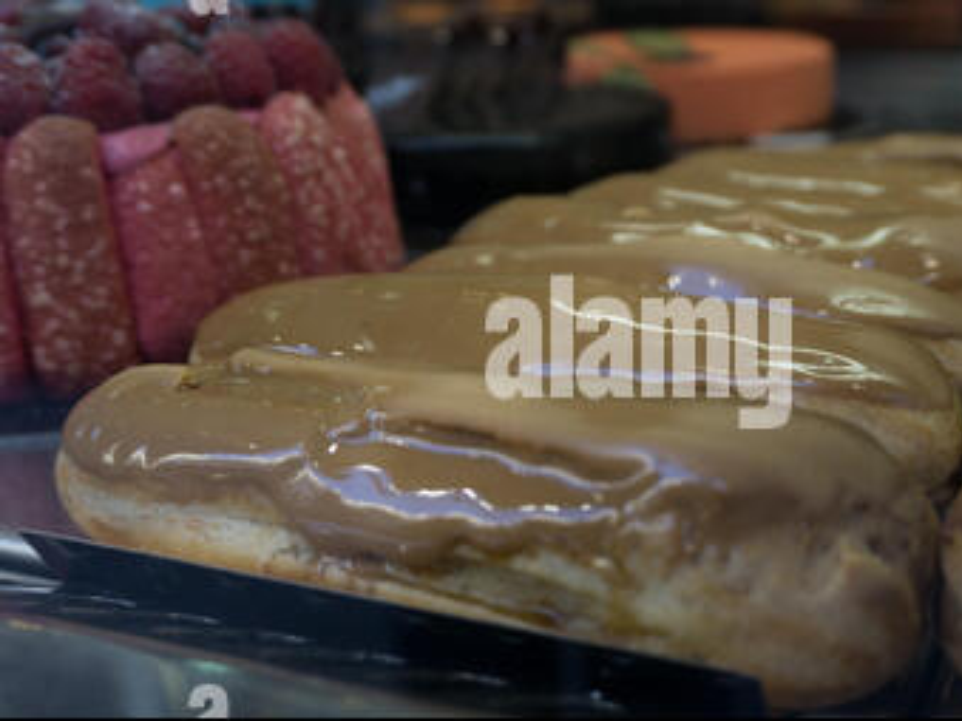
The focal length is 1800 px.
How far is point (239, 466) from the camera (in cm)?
28.0
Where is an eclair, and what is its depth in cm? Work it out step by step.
Position in the image: (526, 512)
Opposite edges: (66, 427), (926, 580)
Apparent span = sqrt((926 - 66)**2 + (580 - 427)**2) = 874 px
True span ~ 13.0 cm
Depth = focal length * true span / apparent span = 1800 * 13.0 / 874 = 26.8 cm
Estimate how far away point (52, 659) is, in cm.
27.9
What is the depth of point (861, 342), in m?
0.303
